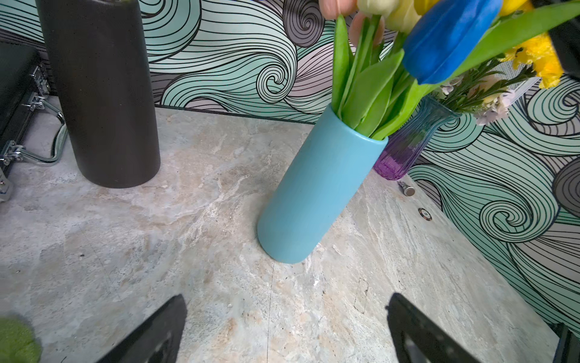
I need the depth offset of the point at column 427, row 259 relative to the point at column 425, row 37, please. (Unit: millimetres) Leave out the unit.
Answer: 352
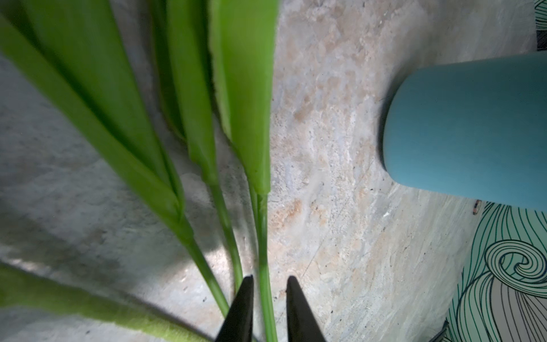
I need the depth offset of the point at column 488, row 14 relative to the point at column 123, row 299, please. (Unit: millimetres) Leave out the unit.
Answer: 163
